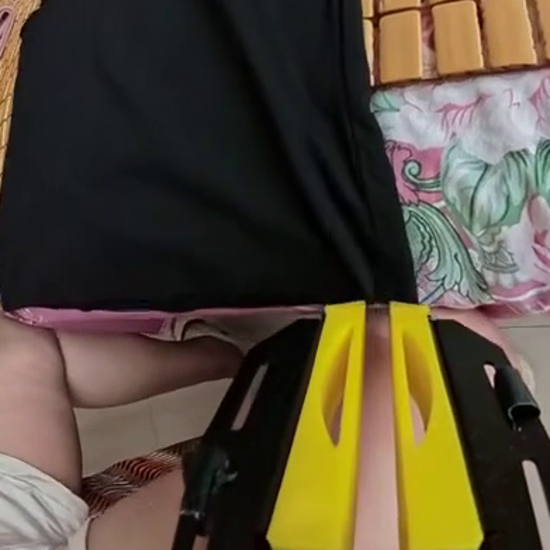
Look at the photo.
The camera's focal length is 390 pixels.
- What's the depth of the spot at (417, 99) in this frame?
- Depth: 165 mm.
- Depth to the spot at (380, 4), please.
- The depth is 173 mm.
- Along the viewing direction, how far away is the spot at (107, 381)?
- About 639 mm.
- what depth is the spot at (177, 116) at
- The spot at (177, 116) sits about 255 mm away.
- Guess how far the spot at (436, 123) is from the lens.
- 160 mm, roughly.
